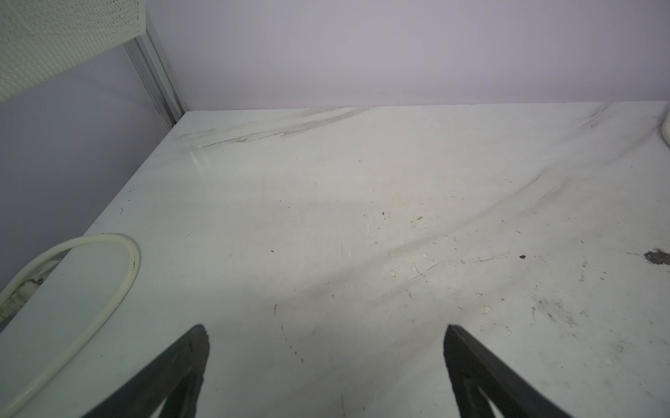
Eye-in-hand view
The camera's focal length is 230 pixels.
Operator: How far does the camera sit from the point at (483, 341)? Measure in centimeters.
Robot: 15.9 centimeters.
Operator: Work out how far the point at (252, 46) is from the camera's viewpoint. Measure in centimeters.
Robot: 36.6 centimeters.
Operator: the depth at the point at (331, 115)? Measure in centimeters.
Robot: 37.5 centimeters.
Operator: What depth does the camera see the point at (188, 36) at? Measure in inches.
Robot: 14.1 inches.
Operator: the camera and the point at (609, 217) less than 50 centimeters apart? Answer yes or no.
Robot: Yes.
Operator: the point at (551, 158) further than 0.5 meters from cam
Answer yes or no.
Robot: No.
